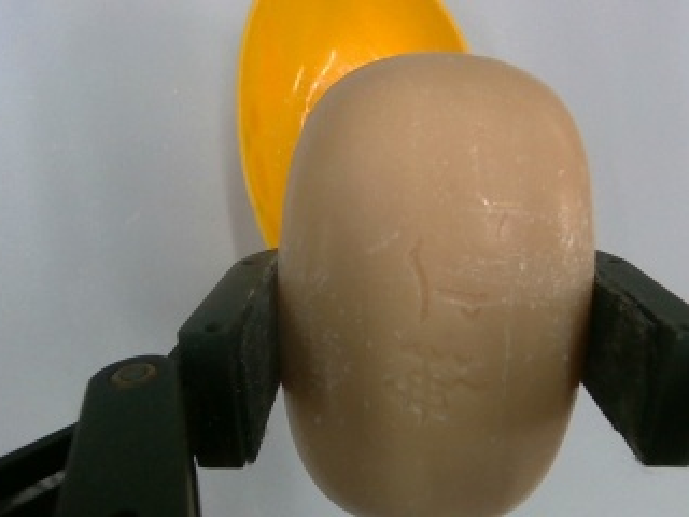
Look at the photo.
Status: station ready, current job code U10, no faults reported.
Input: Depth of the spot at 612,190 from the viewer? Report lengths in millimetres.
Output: 197 mm
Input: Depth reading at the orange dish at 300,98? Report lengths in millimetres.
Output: 146 mm
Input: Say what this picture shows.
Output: A smooth, rounded beige object is held between two black gripper fingers, with a shiny yellow-orange item partly hidden behind it.
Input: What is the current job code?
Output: The current job code is U10.
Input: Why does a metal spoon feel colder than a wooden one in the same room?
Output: Metal conducts heat away from your hand faster than wood does.
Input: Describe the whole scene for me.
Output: Two black gripper fingers hold a rounded beige object that has faint marks and scratches on its surface. Behind it is a glossy yellow-orange item with a curved edge, partly out of view. The background is a plain, pale grey surface.
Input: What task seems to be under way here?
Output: Picking up or placing an object
